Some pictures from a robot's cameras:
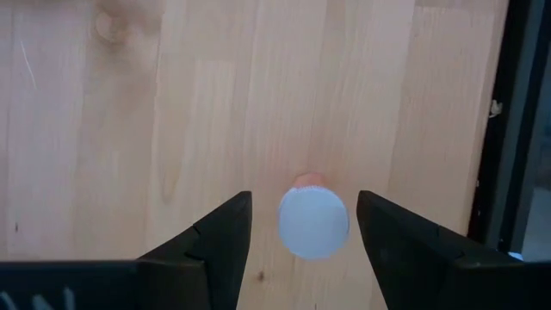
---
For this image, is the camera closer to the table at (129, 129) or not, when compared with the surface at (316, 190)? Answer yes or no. no
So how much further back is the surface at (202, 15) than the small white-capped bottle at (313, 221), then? Around 60 millimeters, I think.
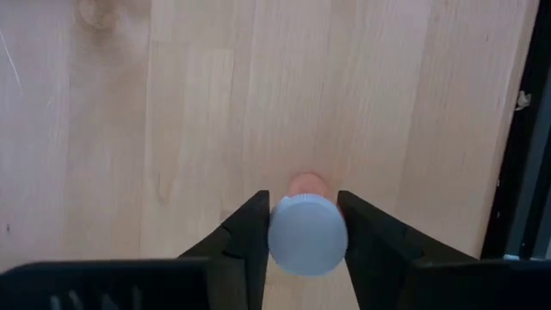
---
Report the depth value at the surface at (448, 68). Estimated at 137 millimeters.
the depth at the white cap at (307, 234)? It's about 88 millimeters away.
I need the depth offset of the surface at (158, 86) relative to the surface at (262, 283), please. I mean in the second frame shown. 64 millimeters farther.
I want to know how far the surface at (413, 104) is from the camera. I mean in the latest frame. Approximately 141 millimeters.
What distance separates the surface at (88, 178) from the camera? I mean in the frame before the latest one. Its depth is about 173 millimeters.
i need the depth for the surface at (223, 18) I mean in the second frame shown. That's 144 millimeters.
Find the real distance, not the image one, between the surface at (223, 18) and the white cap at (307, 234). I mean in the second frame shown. They're about 118 millimeters apart.
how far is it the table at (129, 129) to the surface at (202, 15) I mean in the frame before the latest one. About 80 millimeters.
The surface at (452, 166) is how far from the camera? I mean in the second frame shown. Close to 143 millimeters.
